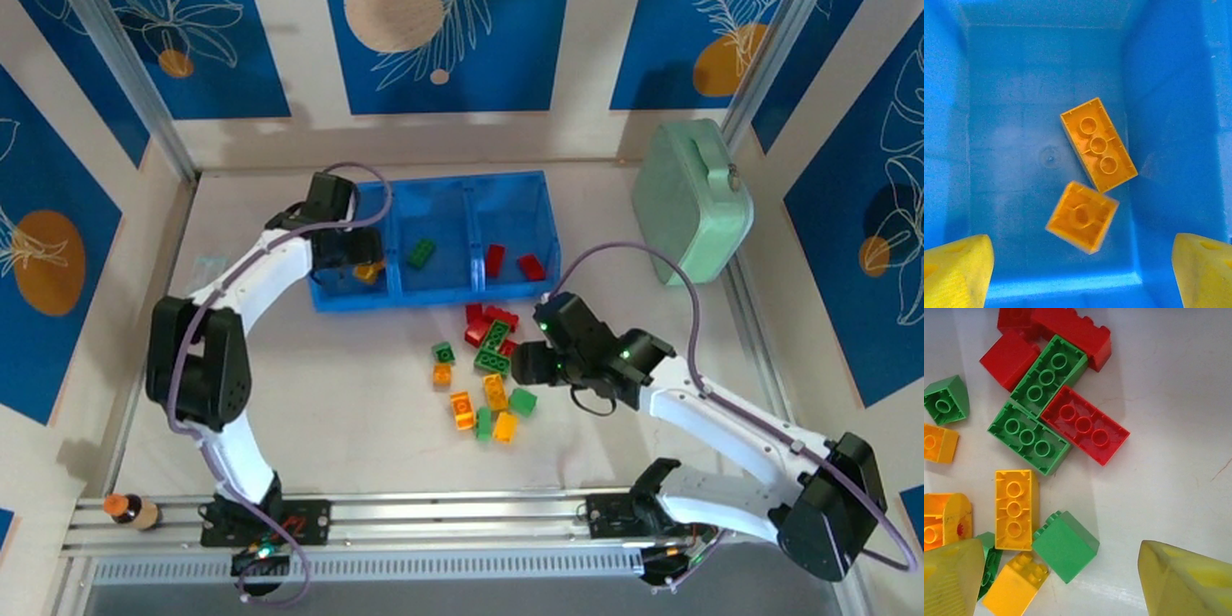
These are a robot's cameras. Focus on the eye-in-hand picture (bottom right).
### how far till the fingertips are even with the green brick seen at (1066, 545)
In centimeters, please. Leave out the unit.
6.6

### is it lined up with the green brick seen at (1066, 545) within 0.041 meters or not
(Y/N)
N

